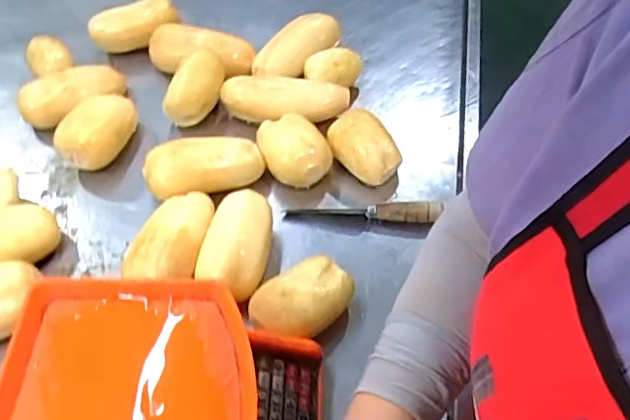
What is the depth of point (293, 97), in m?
0.744
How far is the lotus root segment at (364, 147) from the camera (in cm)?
73.0
